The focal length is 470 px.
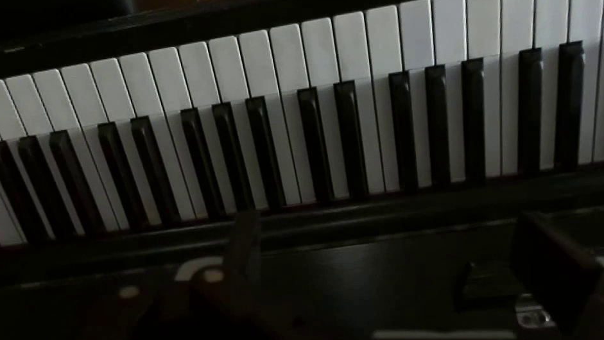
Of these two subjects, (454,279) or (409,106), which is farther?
(409,106)

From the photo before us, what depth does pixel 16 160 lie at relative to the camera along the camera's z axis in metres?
0.39

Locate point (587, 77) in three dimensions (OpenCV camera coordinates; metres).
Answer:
(0.211, -0.068, 0.353)

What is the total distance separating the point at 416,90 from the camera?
0.36 metres

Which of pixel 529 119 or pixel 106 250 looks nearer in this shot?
pixel 529 119

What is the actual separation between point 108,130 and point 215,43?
11.2cm

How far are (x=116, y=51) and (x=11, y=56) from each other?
0.285 ft

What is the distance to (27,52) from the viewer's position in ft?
1.24

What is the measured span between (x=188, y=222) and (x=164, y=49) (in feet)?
0.48

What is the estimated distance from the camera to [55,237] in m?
0.41

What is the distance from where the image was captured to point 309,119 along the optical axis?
0.37 m

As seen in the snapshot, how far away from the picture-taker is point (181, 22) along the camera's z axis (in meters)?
0.36

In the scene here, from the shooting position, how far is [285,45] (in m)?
0.35

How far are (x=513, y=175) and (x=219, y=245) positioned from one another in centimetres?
24.6

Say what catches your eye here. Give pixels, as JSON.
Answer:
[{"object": "small metal fitting", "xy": [534, 314]}]

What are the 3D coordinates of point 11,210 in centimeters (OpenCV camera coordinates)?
(-25.6, 3.5, 41.0)

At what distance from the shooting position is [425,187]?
0.39 metres

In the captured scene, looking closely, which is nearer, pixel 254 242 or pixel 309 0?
pixel 254 242
